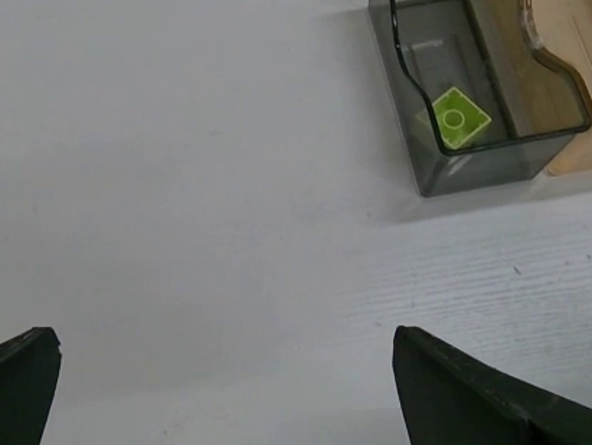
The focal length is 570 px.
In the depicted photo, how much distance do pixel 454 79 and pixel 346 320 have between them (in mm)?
181

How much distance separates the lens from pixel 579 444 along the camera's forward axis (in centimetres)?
7.1

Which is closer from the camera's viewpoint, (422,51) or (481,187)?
(481,187)

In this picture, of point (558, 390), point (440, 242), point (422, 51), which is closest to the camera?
point (558, 390)

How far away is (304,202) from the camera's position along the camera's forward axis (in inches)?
14.30

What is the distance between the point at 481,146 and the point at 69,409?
0.27 metres

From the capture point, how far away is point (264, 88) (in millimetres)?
395

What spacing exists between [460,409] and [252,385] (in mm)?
229

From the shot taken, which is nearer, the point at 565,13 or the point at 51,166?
the point at 51,166

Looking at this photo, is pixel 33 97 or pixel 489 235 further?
pixel 33 97

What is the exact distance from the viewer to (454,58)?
403 millimetres

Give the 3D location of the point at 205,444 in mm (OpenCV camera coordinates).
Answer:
(-51, 126, 306)

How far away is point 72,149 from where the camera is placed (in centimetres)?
37.8

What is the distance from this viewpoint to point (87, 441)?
305 millimetres

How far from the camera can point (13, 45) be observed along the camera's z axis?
0.41m

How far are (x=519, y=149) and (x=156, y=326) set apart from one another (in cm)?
22.6

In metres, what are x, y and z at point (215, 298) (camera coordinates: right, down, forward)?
(-0.049, 0.047, 0.339)

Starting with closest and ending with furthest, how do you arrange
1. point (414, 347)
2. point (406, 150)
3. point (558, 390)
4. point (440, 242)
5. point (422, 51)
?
1. point (414, 347)
2. point (558, 390)
3. point (440, 242)
4. point (406, 150)
5. point (422, 51)

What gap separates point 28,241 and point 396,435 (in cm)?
25.7

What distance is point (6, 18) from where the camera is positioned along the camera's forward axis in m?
0.42

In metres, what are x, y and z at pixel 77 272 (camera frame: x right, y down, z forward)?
(-0.138, 0.032, 0.344)

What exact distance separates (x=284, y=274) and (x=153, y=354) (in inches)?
3.66

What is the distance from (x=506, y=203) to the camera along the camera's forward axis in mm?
364
